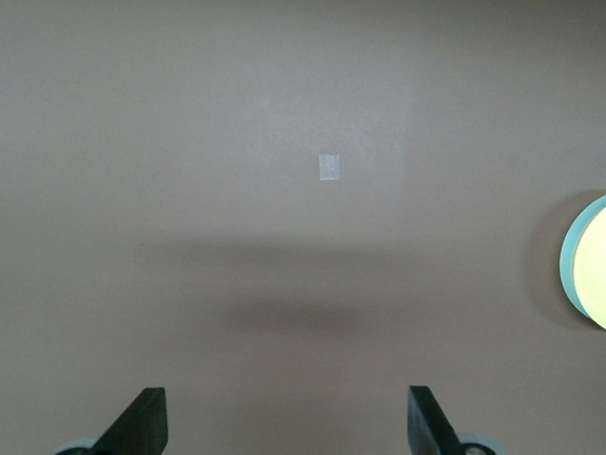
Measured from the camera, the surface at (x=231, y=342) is 525 millimetres away.
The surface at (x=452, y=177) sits 499 millimetres from the camera.
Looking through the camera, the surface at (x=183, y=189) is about 503 millimetres away.
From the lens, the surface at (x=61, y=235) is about 511 millimetres away.
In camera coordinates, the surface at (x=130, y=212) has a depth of 507 millimetres.
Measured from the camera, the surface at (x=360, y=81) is 486 millimetres away.
